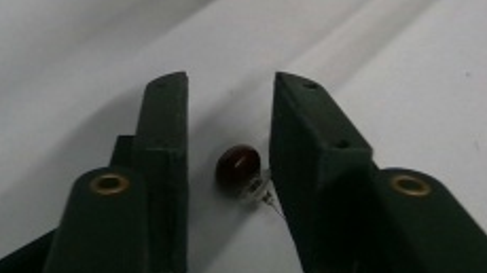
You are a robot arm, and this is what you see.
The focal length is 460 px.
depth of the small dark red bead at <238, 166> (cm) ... 11
